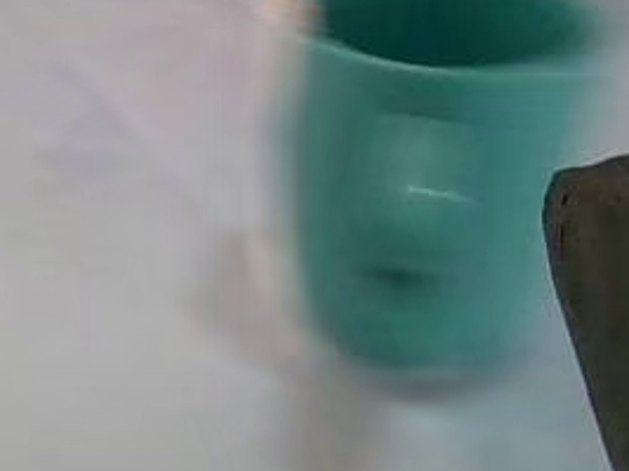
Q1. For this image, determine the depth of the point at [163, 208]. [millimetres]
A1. It's 331 mm away.

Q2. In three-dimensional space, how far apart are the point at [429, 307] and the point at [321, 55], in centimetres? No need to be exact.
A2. 6 cm

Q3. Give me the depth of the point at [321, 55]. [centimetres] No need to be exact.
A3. Looks like 21 cm.

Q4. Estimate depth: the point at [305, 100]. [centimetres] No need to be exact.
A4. The depth is 21 cm.

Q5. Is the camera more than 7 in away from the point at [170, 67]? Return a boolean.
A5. True

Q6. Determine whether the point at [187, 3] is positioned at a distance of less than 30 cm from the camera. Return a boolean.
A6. False

